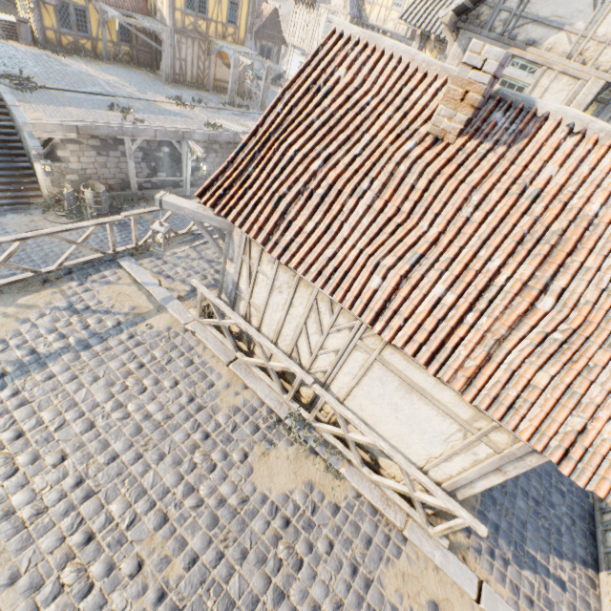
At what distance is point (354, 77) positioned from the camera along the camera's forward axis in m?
5.54

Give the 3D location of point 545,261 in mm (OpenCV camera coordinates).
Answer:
(3359, -621, 4273)

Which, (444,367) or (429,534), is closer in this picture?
(444,367)

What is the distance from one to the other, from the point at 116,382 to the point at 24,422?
1.37 metres

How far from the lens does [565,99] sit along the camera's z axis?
27.1 ft

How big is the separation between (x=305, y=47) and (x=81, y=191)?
23626 mm

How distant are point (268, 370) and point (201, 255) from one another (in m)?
4.68

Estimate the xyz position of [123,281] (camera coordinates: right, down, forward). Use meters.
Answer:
(-4.54, -0.61, 7.62)

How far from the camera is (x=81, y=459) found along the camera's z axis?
4824mm

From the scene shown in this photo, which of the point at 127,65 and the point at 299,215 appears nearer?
the point at 299,215

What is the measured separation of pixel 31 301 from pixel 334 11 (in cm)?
2758

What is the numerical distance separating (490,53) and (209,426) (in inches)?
290

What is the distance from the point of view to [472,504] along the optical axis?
20.3 feet

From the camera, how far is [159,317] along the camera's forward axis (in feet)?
23.5

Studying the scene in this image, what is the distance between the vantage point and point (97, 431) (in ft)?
17.0

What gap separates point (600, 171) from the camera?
4344mm

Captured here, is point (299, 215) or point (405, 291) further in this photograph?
point (299, 215)

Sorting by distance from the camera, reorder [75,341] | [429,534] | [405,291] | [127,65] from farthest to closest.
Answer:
[127,65]
[75,341]
[429,534]
[405,291]

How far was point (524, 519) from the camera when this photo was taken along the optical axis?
20.7ft

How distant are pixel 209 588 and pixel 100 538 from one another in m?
1.66

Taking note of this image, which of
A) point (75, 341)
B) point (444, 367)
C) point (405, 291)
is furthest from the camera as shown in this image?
point (75, 341)

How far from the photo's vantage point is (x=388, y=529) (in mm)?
5418

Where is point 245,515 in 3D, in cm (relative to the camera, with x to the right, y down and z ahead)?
(-97, 339, 495)
